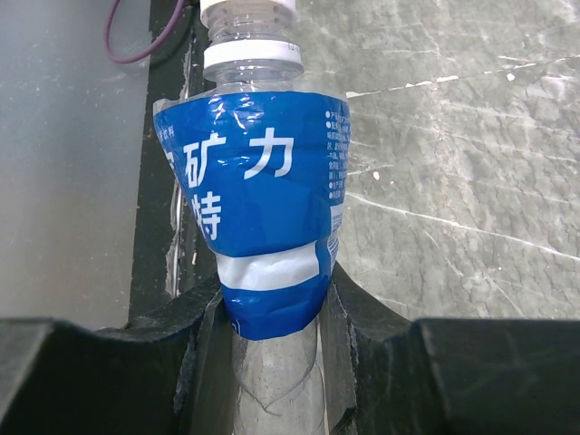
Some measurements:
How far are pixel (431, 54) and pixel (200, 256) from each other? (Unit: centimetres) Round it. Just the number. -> 29
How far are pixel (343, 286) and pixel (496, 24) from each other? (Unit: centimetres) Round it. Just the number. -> 34
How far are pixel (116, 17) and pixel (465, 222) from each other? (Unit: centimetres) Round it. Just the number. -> 49
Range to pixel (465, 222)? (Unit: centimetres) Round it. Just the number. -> 29
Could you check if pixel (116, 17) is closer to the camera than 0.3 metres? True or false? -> False
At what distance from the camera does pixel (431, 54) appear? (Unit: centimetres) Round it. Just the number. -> 33
